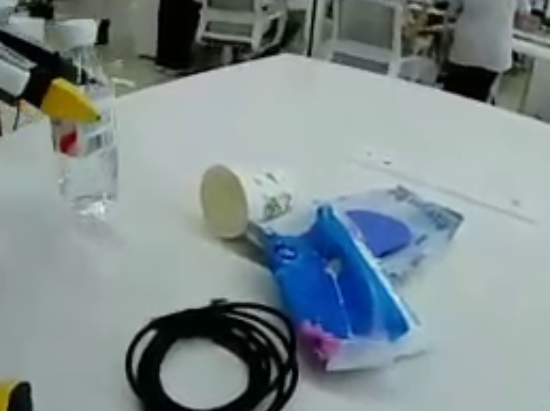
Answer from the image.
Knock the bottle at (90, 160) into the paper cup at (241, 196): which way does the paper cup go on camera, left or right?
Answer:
right
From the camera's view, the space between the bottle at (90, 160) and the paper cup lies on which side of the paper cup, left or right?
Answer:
left
